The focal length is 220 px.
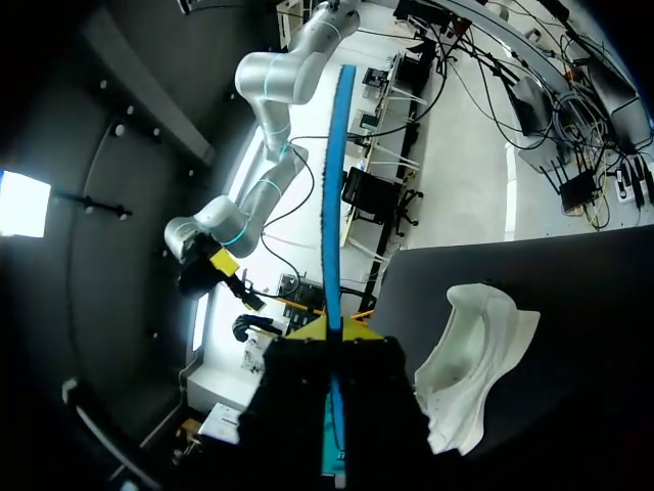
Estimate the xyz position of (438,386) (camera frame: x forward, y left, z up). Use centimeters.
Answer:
(20.7, -13.9, -18.9)

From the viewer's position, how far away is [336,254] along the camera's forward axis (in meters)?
0.091

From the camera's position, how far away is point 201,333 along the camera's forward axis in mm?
3011

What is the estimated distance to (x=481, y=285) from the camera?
18.3 centimetres

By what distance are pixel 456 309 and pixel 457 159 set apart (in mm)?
2162

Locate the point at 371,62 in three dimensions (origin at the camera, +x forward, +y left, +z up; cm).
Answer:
(357.7, -90.1, 402.6)

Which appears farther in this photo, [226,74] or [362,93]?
[362,93]

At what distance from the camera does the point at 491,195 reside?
47.77 inches

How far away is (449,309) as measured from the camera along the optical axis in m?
0.342

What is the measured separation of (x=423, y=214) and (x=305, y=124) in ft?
8.846

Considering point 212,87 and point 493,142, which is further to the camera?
point 212,87

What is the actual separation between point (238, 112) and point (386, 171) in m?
2.864

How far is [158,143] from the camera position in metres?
1.943

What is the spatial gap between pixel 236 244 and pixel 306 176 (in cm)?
306.4

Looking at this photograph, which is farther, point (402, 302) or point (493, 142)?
point (493, 142)

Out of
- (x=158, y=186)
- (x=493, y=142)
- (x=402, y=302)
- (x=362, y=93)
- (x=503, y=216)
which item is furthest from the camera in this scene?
(x=362, y=93)

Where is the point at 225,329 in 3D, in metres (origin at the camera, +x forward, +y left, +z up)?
(3.360, 1.946, -1.627)

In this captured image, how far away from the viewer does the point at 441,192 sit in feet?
6.561

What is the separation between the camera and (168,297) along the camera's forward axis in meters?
2.874

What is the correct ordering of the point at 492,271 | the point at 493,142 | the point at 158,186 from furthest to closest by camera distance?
the point at 158,186 → the point at 493,142 → the point at 492,271

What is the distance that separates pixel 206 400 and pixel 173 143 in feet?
14.050

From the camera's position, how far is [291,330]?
2.849 meters

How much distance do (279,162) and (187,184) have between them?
329.3 cm
